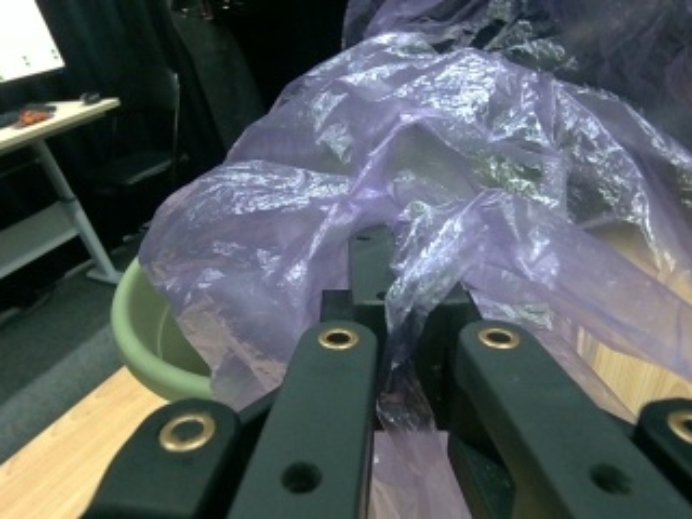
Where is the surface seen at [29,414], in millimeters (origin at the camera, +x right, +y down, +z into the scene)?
(-956, 467, 1416)

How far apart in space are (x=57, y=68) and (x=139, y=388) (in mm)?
1820

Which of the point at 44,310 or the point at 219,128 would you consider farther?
the point at 44,310

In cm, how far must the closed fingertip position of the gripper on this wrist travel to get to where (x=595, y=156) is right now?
6.4

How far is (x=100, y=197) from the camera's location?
2091 mm

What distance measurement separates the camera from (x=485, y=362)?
2.72 inches

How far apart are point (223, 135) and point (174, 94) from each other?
0.552m

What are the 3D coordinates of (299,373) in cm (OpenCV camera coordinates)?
(-0.7, 1.6, 6.7)

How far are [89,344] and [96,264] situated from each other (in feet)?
1.533

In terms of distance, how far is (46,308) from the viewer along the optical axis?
1.918 meters

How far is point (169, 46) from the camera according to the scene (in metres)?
2.283

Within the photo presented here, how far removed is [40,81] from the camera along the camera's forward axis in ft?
6.091

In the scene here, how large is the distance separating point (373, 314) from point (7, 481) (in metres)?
0.457

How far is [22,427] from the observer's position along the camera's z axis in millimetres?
1375

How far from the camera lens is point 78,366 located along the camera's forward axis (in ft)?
5.135

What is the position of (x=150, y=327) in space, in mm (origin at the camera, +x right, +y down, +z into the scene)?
(-93, 32, 224)

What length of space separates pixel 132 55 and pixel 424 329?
2533mm

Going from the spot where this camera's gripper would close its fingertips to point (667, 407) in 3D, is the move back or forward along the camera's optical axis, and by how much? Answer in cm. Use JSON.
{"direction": "back", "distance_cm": 5.2}

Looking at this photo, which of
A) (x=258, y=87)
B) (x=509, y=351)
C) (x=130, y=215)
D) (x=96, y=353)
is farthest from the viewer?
(x=130, y=215)

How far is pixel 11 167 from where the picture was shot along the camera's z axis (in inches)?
70.48

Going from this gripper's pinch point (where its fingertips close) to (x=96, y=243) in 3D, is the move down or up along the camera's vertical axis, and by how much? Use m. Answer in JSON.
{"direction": "up", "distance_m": 0.069}

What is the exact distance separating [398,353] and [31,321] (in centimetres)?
217.6

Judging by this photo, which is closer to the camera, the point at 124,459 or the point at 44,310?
the point at 124,459

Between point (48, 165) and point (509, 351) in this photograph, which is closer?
point (509, 351)

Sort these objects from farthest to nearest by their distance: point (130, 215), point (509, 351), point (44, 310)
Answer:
point (130, 215)
point (44, 310)
point (509, 351)

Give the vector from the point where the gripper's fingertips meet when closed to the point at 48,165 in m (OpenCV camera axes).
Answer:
(-1.116, -0.351, 1.634)

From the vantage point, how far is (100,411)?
44.3 cm
